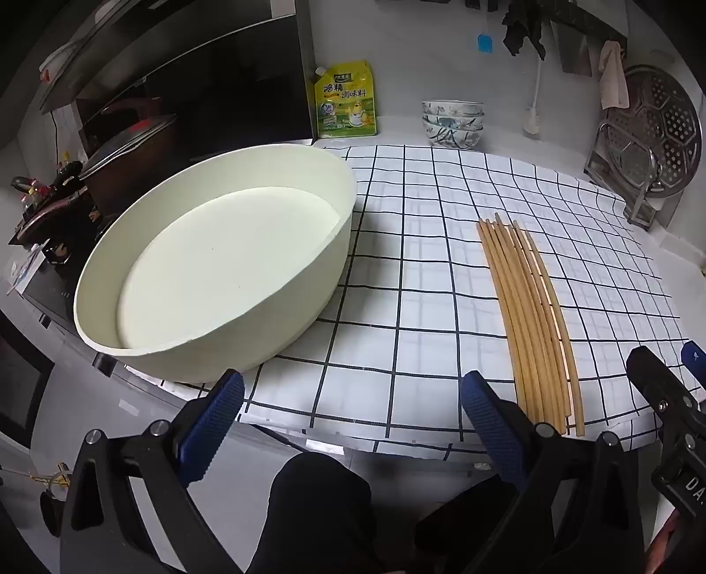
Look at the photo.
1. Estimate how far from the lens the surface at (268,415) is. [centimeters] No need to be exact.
Roughly 16 centimeters.
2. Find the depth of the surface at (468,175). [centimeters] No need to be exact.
About 36 centimeters from the camera.
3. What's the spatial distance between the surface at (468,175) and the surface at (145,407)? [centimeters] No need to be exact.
Around 135 centimeters.
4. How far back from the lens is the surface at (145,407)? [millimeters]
Around 840 millimeters.
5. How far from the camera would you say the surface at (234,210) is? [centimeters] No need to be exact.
About 29 centimeters.
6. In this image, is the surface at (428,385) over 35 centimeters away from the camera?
no
